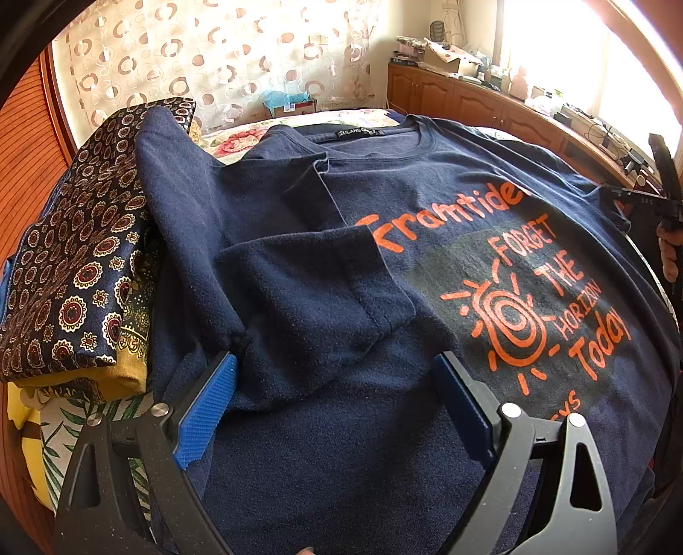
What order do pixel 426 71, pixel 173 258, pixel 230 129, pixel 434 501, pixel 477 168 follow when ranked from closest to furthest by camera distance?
pixel 434 501 → pixel 173 258 → pixel 477 168 → pixel 230 129 → pixel 426 71

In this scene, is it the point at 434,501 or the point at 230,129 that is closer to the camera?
the point at 434,501

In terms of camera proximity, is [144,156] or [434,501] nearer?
[434,501]

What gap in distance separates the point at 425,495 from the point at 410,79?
2.032m

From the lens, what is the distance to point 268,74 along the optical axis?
1.260 m

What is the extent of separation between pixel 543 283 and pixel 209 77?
1873mm

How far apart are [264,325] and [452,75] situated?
67.53 inches

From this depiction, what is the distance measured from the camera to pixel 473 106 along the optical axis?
104.6cm

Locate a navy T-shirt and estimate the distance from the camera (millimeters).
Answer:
[427,205], 177 millimeters

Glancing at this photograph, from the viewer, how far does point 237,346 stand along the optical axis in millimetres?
107

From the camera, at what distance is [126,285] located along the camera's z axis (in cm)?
9.0

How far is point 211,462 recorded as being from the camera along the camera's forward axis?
82mm

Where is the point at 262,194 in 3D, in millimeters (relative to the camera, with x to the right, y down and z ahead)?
(-51, -65, 175)

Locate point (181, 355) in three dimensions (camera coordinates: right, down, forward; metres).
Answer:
(-0.069, 0.031, 0.102)

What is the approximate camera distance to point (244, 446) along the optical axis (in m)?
0.087

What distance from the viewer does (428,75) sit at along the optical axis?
1193 mm

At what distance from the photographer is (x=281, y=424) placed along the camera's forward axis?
0.306 ft

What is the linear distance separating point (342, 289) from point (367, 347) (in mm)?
30
